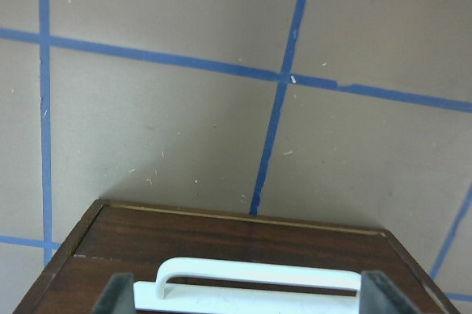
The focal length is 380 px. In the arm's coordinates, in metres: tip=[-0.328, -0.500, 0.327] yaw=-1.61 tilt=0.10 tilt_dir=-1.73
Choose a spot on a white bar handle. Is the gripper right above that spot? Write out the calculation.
White bar handle: at (179, 266)
Spot straight below the gripper: (209, 163)
Gap right in the picture ≈ -0.034 m
Gap up in the picture ≈ -0.052 m
Picture right, in the arm's axes = (cos(yaw), sin(yaw)) = (cos(-1.61), sin(-1.61)) = (-0.039, -0.999)
Picture up, in the arm's axes = (-sin(yaw), cos(yaw)) = (0.999, -0.039)
Move = gap right × picture right + gap up × picture up = -0.034 × (-0.039, -0.999) + (-0.052) × (0.999, -0.039) = (-0.051, 0.036) m
New position = tip + move = (-0.328, -0.500) + (-0.051, 0.036) = (-0.379, -0.464) m
Distance to move = √((-0.051)² + 0.036²) = 0.062 m
Lined up (within 0.02 m)? 0.062 ≥ 0.02, so no
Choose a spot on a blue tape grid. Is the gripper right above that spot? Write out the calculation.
Blue tape grid: at (44, 38)
Spot straight below the gripper: (209, 163)
Gap right in the picture ≈ -0.175 m
Gap up in the picture ≈ 0.141 m
Picture right, in the arm's axes = (cos(yaw), sin(yaw)) = (cos(-1.61), sin(-1.61)) = (-0.039, -0.999)
Picture up, in the arm's axes = (-sin(yaw), cos(yaw)) = (0.999, -0.039)
Move = gap right × picture right + gap up × picture up = -0.175 × (-0.039, -0.999) + 0.141 × (0.999, -0.039) = (0.148, 0.169) m
New position = tip + move = (-0.328, -0.500) + (0.148, 0.169) = (-0.180, -0.331) m
Distance to move = √(0.148² + 0.169²) = 0.225 m
Lined up (within 0.02 m)? 0.225 ≥ 0.02, so no
